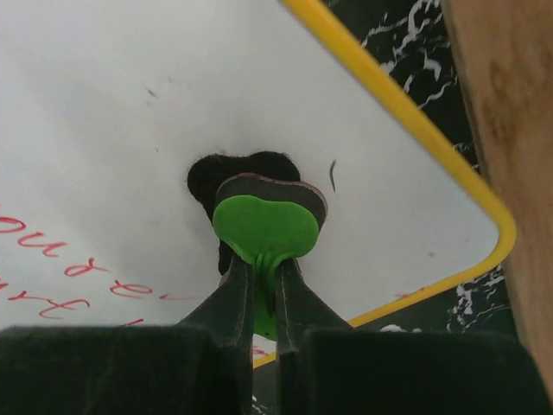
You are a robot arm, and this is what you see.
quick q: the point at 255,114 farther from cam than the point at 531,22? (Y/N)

N

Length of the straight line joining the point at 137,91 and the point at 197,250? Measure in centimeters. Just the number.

7.2

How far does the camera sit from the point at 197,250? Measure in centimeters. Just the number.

16.0

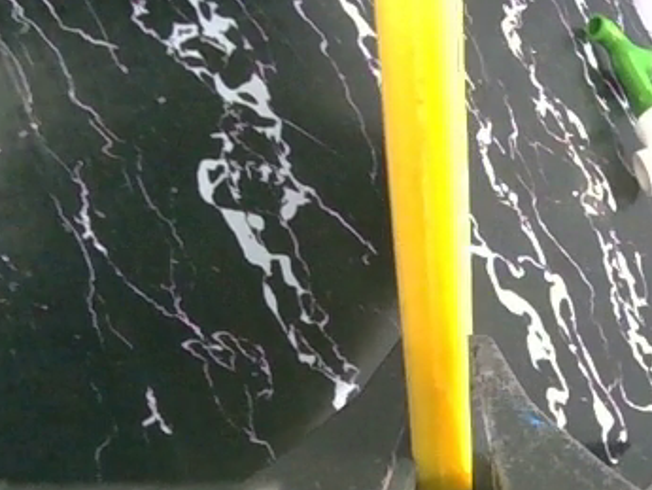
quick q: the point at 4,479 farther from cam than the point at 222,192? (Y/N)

N

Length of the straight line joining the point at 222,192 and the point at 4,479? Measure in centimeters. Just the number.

13.5

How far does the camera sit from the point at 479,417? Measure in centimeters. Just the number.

9.9

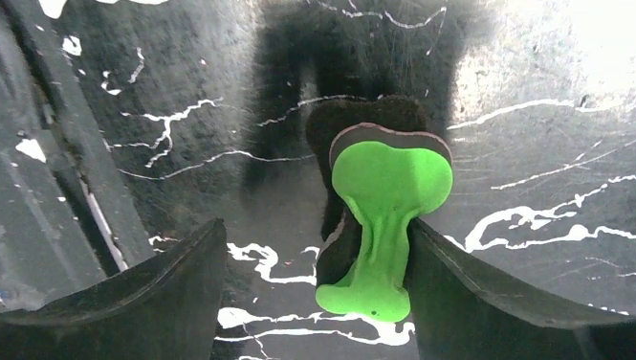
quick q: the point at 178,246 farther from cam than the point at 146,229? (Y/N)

N

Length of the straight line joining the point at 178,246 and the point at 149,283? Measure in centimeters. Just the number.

2.4

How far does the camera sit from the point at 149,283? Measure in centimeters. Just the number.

8.7

